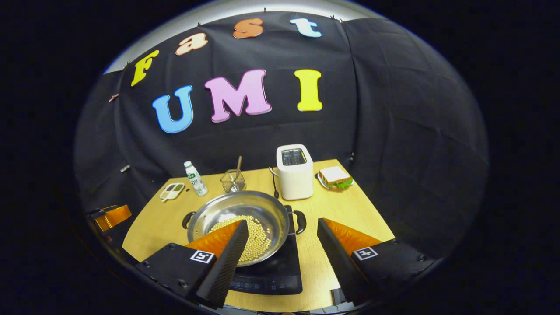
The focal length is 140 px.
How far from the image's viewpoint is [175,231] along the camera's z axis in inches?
15.08

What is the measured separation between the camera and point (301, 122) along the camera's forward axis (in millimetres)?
830

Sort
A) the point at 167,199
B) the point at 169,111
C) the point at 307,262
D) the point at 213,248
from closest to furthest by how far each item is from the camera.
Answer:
the point at 213,248 → the point at 307,262 → the point at 167,199 → the point at 169,111

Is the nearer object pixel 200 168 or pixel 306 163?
pixel 306 163

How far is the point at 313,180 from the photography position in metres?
0.625

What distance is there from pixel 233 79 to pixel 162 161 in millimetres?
817

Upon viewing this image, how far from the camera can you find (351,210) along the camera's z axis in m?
0.419

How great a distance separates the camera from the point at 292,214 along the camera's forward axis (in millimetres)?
405

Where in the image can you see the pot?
(269, 218)

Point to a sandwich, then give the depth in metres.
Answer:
(335,177), 0.537 metres

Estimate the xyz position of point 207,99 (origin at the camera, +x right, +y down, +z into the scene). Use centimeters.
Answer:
(-43.9, -42.3, 68.5)

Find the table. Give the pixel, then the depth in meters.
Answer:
(350, 209), 0.422 meters

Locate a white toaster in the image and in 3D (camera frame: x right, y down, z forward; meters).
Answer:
[295,171], at (0.046, 0.038, 0.458)

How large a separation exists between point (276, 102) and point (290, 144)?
30.9cm

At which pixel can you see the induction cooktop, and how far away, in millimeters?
(280, 267), 245 millimeters

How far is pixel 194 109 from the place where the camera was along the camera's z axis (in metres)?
0.698

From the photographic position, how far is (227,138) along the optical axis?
0.824 metres

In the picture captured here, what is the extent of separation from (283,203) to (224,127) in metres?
0.610

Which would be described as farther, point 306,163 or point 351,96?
point 351,96

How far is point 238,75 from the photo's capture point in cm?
64.6

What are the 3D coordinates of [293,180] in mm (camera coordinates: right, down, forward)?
(42, 73, 474)

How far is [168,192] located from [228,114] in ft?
2.131
